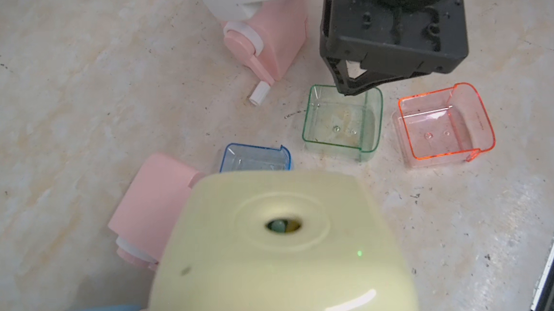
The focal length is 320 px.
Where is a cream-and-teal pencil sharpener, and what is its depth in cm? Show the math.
Position in the image: (285, 299)
Edge pixels: (155, 280), (411, 280)
Size in the image = 411 - 155 = 256 px
Physical size: about 4.6 cm
Distance = focal length * physical size / size in the image = 320 * 4.6 / 256 = 5.8 cm
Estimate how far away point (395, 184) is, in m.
0.260
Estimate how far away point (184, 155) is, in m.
0.291
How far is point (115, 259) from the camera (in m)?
0.263
